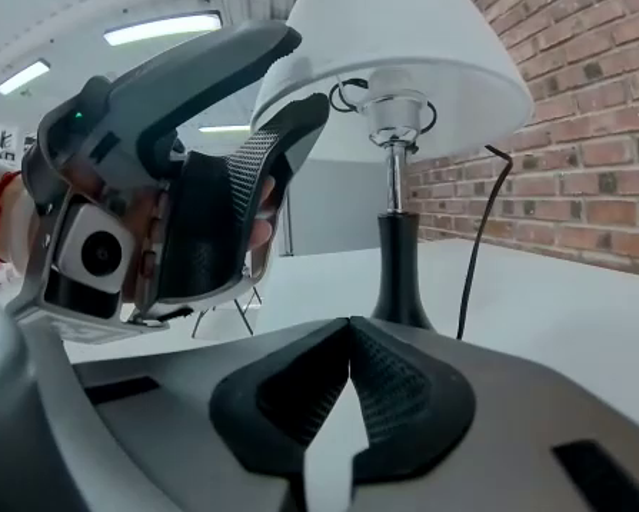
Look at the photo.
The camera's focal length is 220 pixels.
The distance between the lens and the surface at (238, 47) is 7.2 cm.
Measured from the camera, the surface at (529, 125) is 30.9 cm away.
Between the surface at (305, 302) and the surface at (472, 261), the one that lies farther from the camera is the surface at (305, 302).
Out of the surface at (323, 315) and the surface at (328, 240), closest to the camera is the surface at (323, 315).
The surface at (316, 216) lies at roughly 85.4 cm from the camera.
